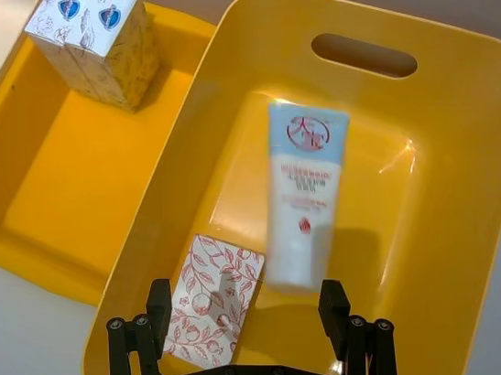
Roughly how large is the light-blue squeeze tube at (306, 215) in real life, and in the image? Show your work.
True size: about 14.0 cm
Endpoints: (305, 291), (309, 107)
Apparent size = sqrt((309 - 305)^2 + (291 - 107)^2) = 184 px
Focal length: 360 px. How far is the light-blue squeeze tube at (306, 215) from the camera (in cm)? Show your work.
Depth = focal length * true size / apparent size = 360 * 14.0 / 184 = 27.4 cm
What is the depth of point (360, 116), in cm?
33.6
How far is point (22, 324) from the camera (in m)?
0.343
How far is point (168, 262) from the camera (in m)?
0.297
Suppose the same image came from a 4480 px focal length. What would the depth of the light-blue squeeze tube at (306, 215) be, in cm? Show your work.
Depth = focal length * true size / apparent size = 4480 * 14.0 / 184 = 340.9 cm
